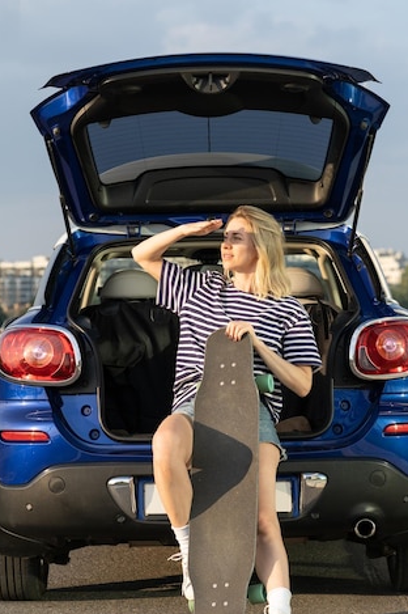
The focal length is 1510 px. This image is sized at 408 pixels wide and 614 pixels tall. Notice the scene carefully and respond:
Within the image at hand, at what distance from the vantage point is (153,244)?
20.4ft

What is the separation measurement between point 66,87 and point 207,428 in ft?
5.36

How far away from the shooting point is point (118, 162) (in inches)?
278

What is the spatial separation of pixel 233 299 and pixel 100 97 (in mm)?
1174

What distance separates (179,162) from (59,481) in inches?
79.0

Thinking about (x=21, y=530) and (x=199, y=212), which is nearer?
(x=21, y=530)

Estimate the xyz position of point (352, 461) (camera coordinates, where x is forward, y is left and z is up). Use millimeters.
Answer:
(5770, -568, -590)

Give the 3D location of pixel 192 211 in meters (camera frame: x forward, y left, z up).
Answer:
(7.19, 0.05, 0.45)

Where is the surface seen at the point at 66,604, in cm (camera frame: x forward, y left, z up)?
(623, 57, -123)

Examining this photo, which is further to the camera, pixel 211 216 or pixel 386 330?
pixel 211 216

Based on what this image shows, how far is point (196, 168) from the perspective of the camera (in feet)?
23.7

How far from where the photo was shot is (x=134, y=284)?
656cm

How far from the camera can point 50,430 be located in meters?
5.83

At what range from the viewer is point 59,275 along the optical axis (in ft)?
21.4

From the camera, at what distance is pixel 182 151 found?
7.12 metres

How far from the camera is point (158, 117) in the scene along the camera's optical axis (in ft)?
22.5

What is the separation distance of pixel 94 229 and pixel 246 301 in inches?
58.3

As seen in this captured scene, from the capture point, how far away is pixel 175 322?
21.6 feet

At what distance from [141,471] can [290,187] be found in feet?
6.59

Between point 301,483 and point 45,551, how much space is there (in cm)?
107

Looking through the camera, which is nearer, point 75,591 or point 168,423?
point 168,423
